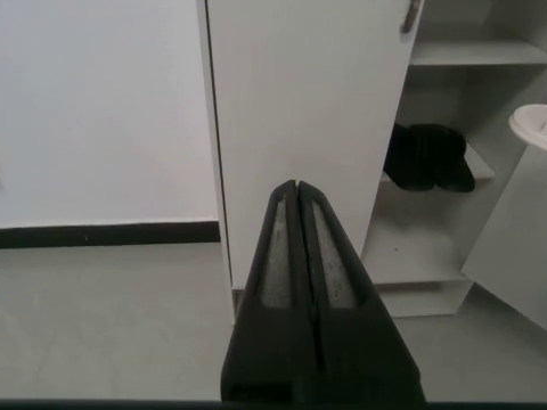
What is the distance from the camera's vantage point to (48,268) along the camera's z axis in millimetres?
998

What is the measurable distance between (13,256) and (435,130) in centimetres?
112.4

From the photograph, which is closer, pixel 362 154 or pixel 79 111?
pixel 362 154

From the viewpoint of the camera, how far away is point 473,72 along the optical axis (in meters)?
0.79

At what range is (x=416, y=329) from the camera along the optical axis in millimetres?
887

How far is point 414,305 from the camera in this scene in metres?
0.91

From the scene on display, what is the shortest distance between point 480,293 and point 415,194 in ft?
0.99

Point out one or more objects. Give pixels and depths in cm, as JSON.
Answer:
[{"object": "black slippers", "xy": [430, 158], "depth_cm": 73.1}]

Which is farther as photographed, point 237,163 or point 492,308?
point 492,308

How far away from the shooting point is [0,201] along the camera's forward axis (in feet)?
3.09

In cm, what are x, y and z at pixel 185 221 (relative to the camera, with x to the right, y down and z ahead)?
(-24.3, 4.5, 102.5)

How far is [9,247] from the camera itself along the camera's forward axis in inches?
40.73

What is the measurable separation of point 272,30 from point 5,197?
85.9 centimetres

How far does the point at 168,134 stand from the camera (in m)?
0.86

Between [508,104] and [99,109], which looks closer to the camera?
[508,104]

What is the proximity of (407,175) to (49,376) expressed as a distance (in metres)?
0.83

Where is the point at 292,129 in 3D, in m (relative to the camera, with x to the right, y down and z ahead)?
(0.026, -0.107, 0.534)

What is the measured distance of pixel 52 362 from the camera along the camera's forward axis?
0.80 m
